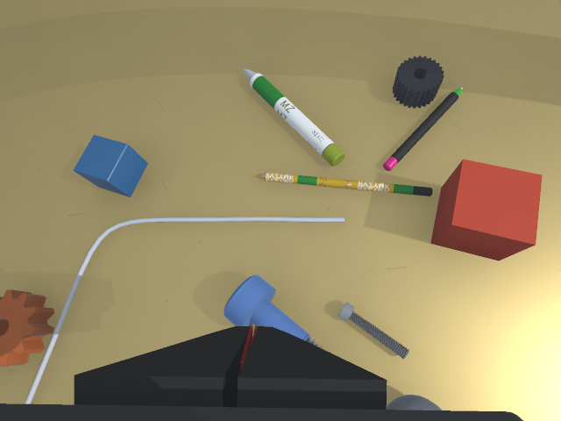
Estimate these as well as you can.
- How much farther forward along the gripper's pointing direction is the bolt @ (372, 331) than the fingertips?
A. 6.5 cm
B. 3.9 cm
C. 18.5 cm
D. 11.0 cm
- D
- How far away from the fingertips is the cube @ (487, 210)?
A. 26.8 cm
B. 17.6 cm
C. 11.6 cm
D. 40.9 cm
- B
- How far does the hand have to reach forward to get level with the pen @ (422, 130)?
A. 16.1 cm
B. 69.6 cm
C. 33.5 cm
D. 144.7 cm
- A
- The bolt @ (259, 309): nearer than 4 cm to the end effector's fingertips?
A. Yes
B. No
- B
- Q: how far are the fingertips from the marker @ (295, 118)?
A. 10.5 cm
B. 21.8 cm
C. 45.2 cm
D. 5.1 cm
- B
- What side-to-side motion aligns the claw with the bolt @ (372, 331)?
A. right: 7.5 cm
B. left: 7.5 cm
- A
- L/R offset to the pen @ (347, 183) from the tips?
A. right: 6.5 cm
B. left: 6.5 cm
- A
- how far to pixel (33, 243) from gripper tips in each direction
A. right: 21.4 cm, up: 1.9 cm, forward: 18.0 cm
B. left: 21.4 cm, up: 1.9 cm, forward: 18.0 cm
- B
